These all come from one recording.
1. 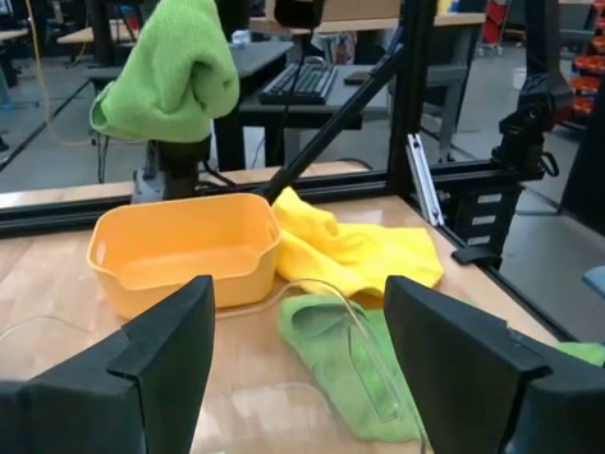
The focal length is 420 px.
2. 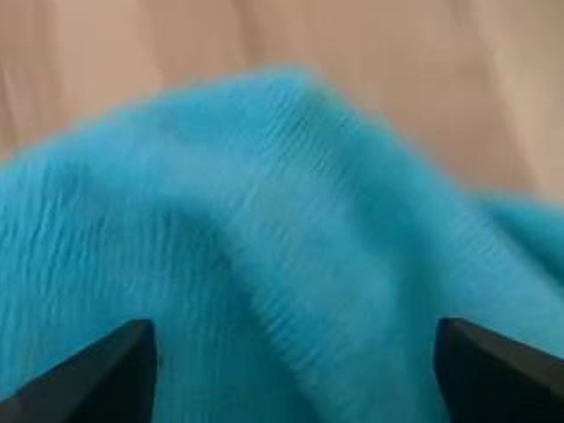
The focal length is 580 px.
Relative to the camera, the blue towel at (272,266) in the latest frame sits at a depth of 11.1 cm.
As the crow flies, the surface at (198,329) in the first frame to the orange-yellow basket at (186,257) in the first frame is 47.0 cm.
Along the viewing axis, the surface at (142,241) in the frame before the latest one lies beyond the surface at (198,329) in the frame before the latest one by 42.9 cm.
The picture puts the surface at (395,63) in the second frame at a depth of 17.8 cm.
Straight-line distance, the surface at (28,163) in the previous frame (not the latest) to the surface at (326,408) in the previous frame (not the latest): 348.8 cm.
